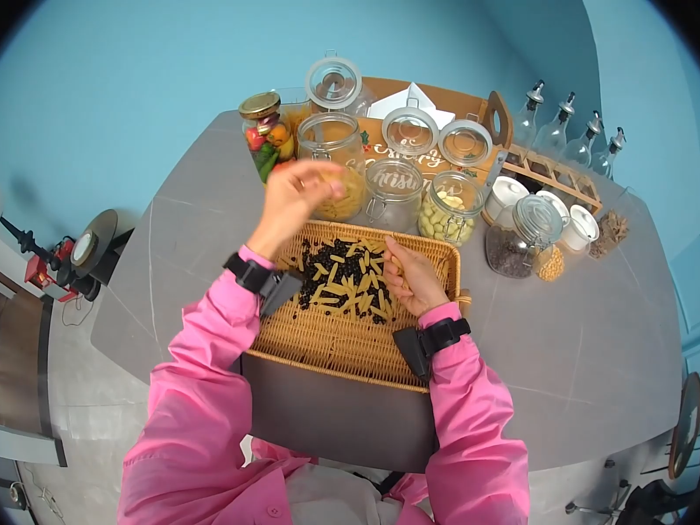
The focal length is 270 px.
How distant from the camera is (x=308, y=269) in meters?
0.462

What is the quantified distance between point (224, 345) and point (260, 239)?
141 mm

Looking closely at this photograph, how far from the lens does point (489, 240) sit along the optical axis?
1.562 feet

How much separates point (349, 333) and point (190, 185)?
587mm

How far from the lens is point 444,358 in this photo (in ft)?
1.022

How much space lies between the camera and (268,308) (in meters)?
0.336

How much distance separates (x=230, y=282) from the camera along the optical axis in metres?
0.294

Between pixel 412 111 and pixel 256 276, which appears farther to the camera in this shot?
pixel 412 111

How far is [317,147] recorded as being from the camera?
36.3 centimetres

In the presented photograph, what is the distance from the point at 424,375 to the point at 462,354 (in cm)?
6.1

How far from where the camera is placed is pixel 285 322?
43.3cm

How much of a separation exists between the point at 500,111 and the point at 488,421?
522mm

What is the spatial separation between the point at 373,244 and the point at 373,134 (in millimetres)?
202

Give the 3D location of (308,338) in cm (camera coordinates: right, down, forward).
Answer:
(-6.7, 12.2, 41.9)

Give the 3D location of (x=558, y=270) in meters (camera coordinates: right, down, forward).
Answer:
(0.432, 0.009, 0.433)

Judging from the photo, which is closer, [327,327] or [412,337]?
[412,337]

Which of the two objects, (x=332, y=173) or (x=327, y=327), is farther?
(x=327, y=327)

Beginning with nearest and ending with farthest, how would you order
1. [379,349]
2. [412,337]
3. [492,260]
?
[412,337] → [379,349] → [492,260]

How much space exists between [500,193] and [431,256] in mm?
200

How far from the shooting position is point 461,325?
317 mm

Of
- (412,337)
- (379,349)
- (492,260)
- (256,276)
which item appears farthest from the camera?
(492,260)

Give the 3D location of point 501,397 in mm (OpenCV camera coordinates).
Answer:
(196, 168, 271)

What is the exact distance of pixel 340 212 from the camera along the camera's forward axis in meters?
0.498
